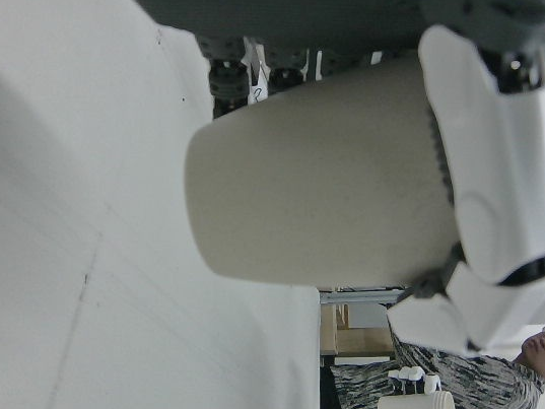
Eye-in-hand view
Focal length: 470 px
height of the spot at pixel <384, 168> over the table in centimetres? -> around 21.8 centimetres
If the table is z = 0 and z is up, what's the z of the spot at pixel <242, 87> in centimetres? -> around 17.5 centimetres
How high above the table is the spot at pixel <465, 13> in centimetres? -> around 23.1 centimetres
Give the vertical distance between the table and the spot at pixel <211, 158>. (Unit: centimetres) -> around 17.2 centimetres
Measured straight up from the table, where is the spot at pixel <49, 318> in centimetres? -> around 0.0 centimetres
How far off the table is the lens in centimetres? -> around 21.6 centimetres
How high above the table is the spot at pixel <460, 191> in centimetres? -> around 23.0 centimetres
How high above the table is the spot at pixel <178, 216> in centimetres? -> around 0.0 centimetres
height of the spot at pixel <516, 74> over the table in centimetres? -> around 23.9 centimetres
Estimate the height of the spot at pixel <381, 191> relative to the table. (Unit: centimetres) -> around 21.7 centimetres
